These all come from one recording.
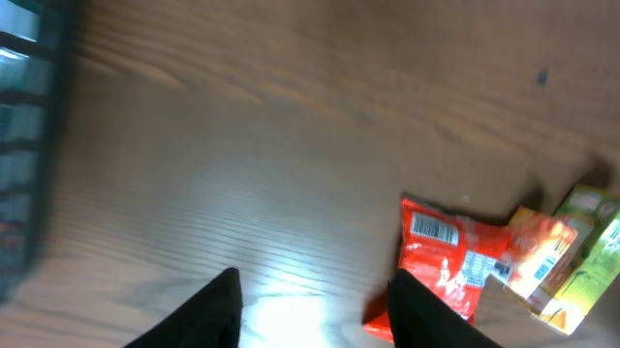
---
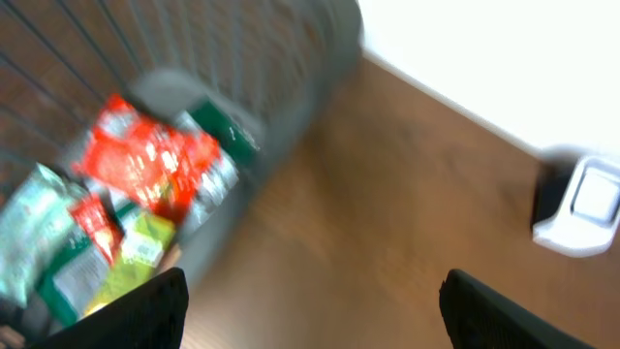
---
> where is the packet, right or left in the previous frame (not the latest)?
right
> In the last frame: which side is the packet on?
left
